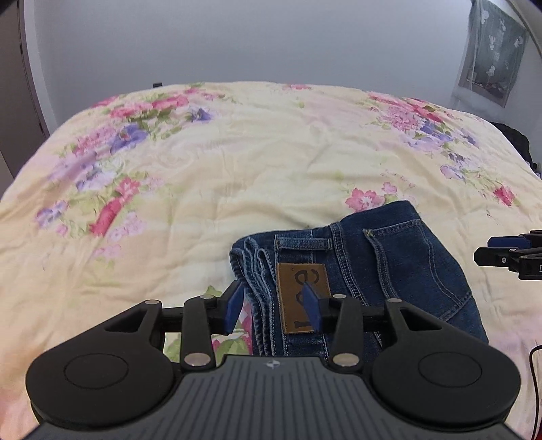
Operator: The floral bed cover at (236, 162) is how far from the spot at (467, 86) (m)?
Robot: 2.483m
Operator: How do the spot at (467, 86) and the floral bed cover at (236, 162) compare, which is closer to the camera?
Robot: The floral bed cover at (236, 162)
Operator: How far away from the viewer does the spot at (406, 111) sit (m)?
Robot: 0.651m
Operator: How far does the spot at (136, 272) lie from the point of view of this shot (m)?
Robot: 0.256m
